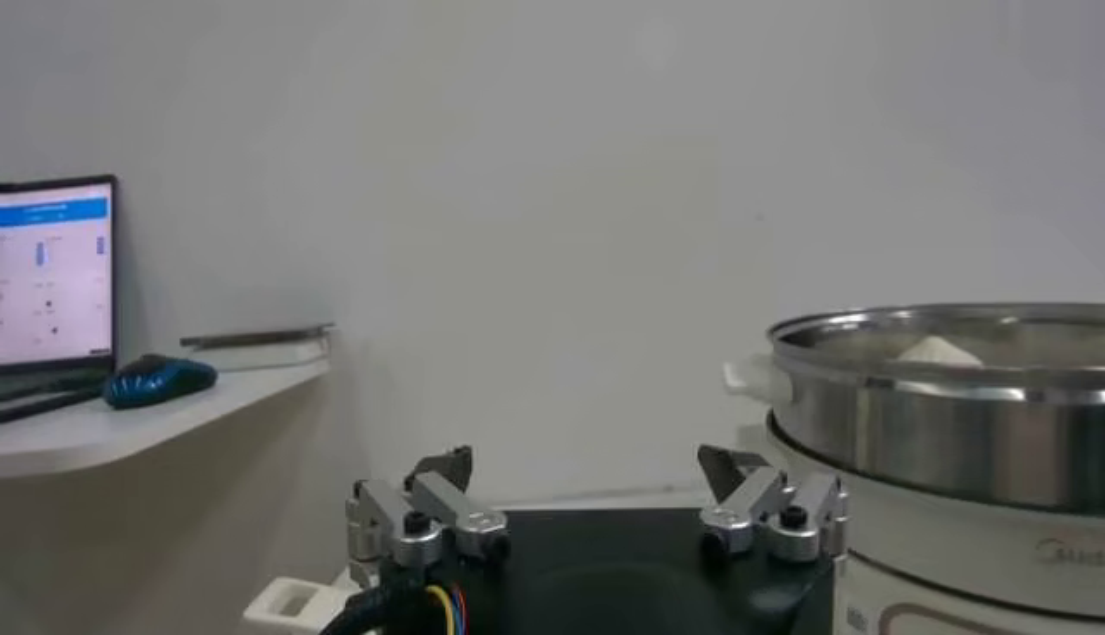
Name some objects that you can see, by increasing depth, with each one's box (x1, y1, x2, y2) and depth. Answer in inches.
white electric steamer pot: [725, 304, 1105, 635], 11.7 in
blue computer mouse: [104, 354, 218, 409], 19.0 in
laptop: [0, 176, 117, 423], 27.1 in

